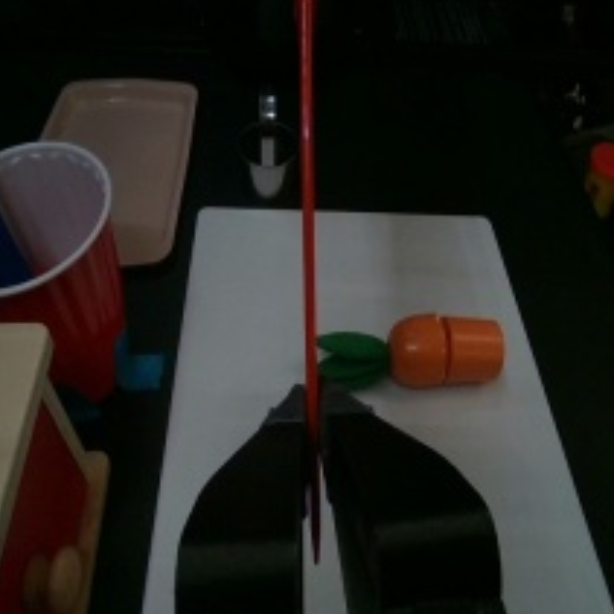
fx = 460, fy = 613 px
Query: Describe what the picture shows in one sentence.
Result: A black gripper holds a thin red object over a white board with a toy carrot on it, with a red cup and a pinkish tray off to the left.
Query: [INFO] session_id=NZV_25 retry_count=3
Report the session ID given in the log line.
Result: The session ID is NZV_25.
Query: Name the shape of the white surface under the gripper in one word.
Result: Rectangular
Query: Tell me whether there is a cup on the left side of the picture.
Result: Yes, there is.
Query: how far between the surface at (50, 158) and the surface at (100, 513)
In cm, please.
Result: ~17.3 cm
